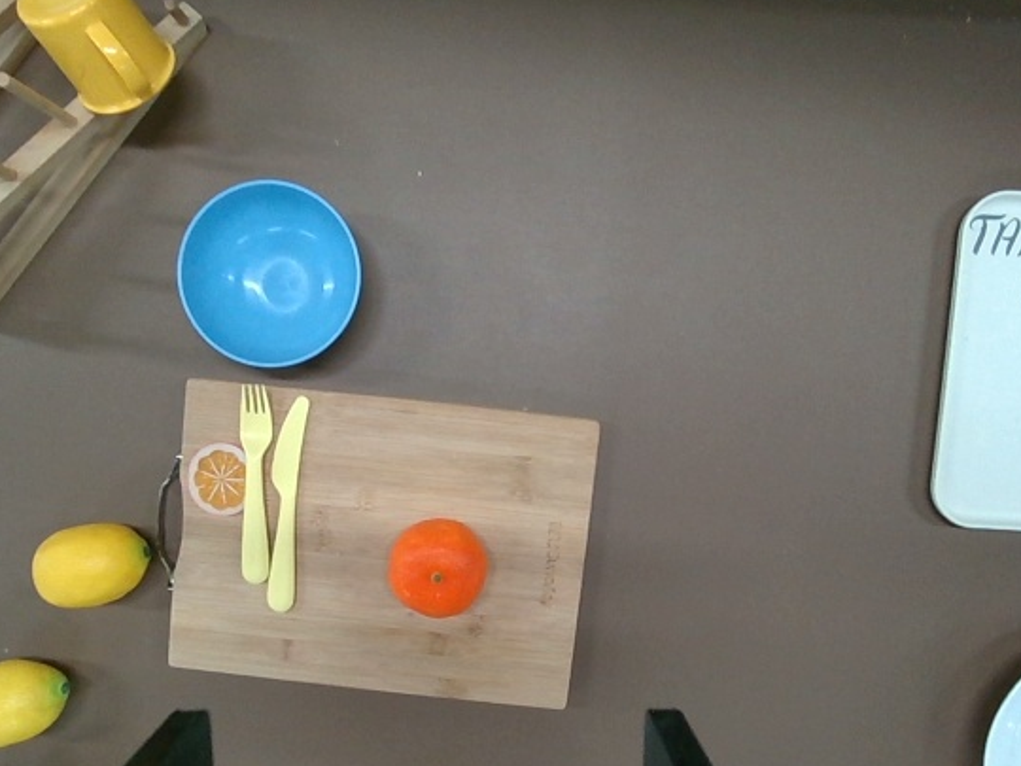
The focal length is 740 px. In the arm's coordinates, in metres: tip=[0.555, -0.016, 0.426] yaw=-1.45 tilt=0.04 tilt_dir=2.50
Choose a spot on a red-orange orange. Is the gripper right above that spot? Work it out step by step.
Red-orange orange: pixel (439, 566)
Going straight down, the gripper lands at: (478, 466)
Offset right in the image ~ -0.027 m
Offset up in the image ~ -0.062 m
Image right, in the arm's axes = (cos(yaw), sin(yaw)) = (cos(-1.45), sin(-1.45)) = (0.121, -0.993)
Image up, in the arm's axes = (-sin(yaw), cos(yaw)) = (0.993, 0.121)
Move = offset right * image right + offset up * image up = -0.027 * (0.121, -0.993) + (-0.062) * (0.993, 0.121) = (-0.065, 0.019) m
Target = tip + move = (0.555, -0.016) + (-0.065, 0.019) = (0.490, 0.003) m
Length of the move = sqrt((-0.065)**2 + 0.019**2) = 0.068 m
Lined up (within 0.02 m)? 0.068 >= 0.02, so no
